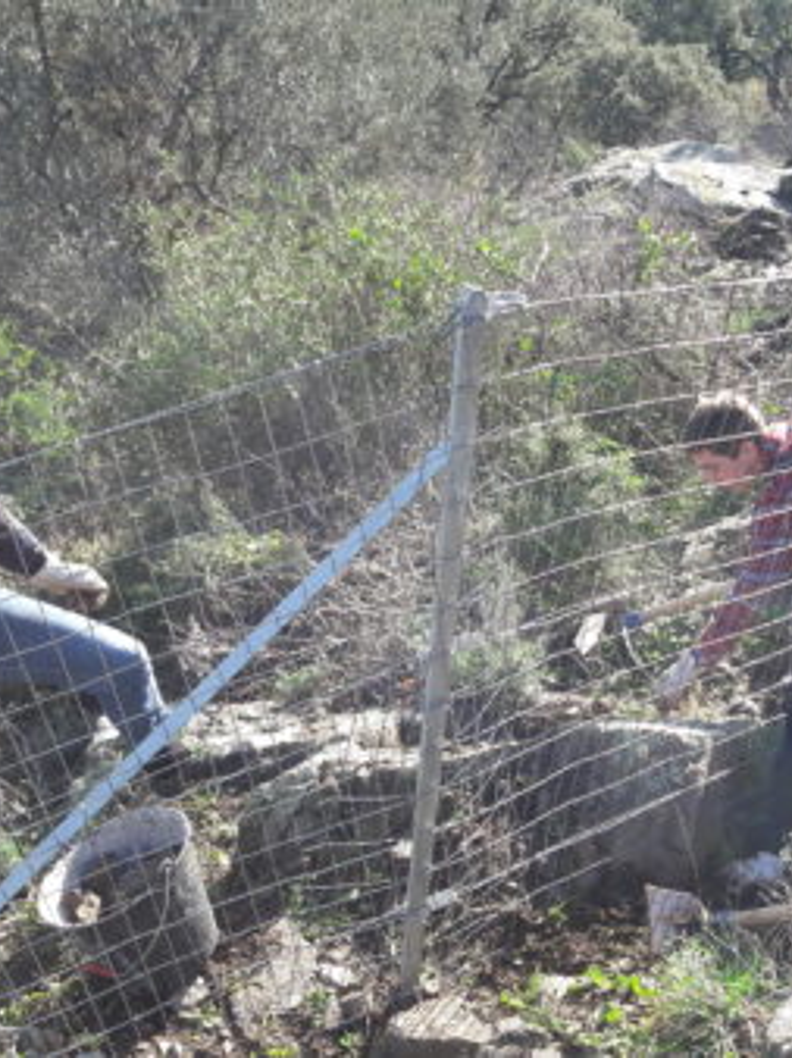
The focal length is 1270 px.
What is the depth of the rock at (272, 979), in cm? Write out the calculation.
Opposite edges: (233, 1003), (316, 948)
Real size ≈ 24.2 cm
Apparent size = sqrt((316 - 233)^2 + (1003 - 948)^2) = 100 px
Distance = focal length * real size / apparent size = 1270 * 24.2 / 100 = 307.3 cm
